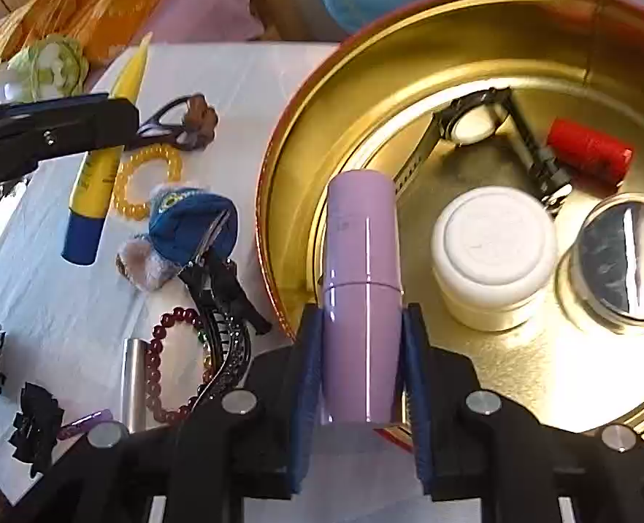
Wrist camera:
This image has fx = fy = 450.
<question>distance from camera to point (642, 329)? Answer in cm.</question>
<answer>19.3 cm.</answer>
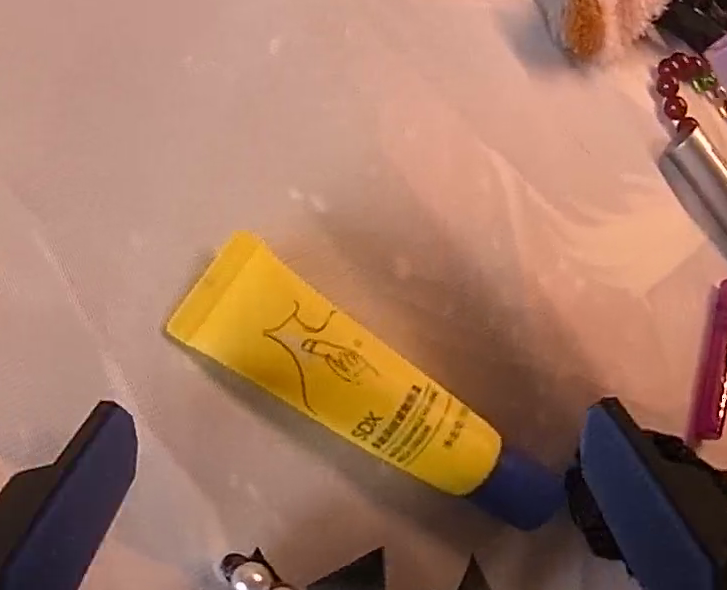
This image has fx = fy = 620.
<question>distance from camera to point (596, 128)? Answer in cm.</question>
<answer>19.7 cm.</answer>
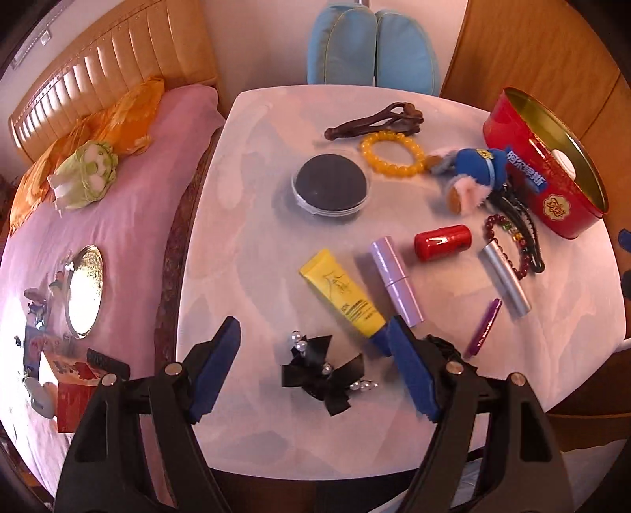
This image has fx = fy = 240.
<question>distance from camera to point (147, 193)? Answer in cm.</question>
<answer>52.1 cm.</answer>
